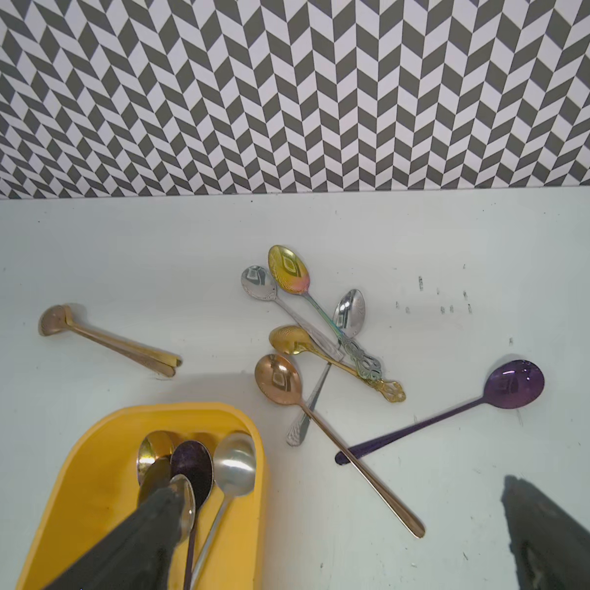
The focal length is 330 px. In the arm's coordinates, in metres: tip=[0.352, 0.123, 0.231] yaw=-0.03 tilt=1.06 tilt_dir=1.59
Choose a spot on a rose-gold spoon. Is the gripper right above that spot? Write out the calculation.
Rose-gold spoon: at (277, 381)
Spot straight below the gripper: (343, 529)
Gap right in the picture ≈ -0.064 m
Gap up in the picture ≈ 0.118 m
Picture right, in the arm's axes = (cos(yaw), sin(yaw)) = (cos(-0.03), sin(-0.03)) = (1.000, -0.030)
Picture up, in the arm's axes = (-sin(yaw), cos(yaw)) = (0.030, 1.000)
Move = gap right * picture right + gap up * picture up = -0.064 * (1.000, -0.030) + 0.118 * (0.030, 1.000) = (-0.060, 0.120) m
Goal = tip + move = (0.352, 0.123) + (-0.060, 0.120) = (0.292, 0.243) m
Length of the move = sqrt((-0.060)^2 + 0.120^2) = 0.134 m
Lined up (within 0.02 m)? 0.134 >= 0.02, so no
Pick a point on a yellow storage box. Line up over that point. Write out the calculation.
Yellow storage box: at (81, 485)
Spot straight below the gripper: (343, 529)
Gap right in the picture ≈ -0.218 m
Gap up in the picture ≈ 0.024 m
Picture right, in the arm's axes = (cos(yaw), sin(yaw)) = (cos(-0.03), sin(-0.03)) = (1.000, -0.030)
Picture up, in the arm's axes = (-sin(yaw), cos(yaw)) = (0.030, 1.000)
Move = gap right * picture right + gap up * picture up = -0.218 * (1.000, -0.030) + 0.024 * (0.030, 1.000) = (-0.217, 0.031) m
Goal = tip + move = (0.352, 0.123) + (-0.217, 0.031) = (0.135, 0.154) m
Length of the move = sqrt((-0.217)^2 + 0.031^2) = 0.219 m
Lined up before moving (within 0.02 m)? 0.219 >= 0.02, so no
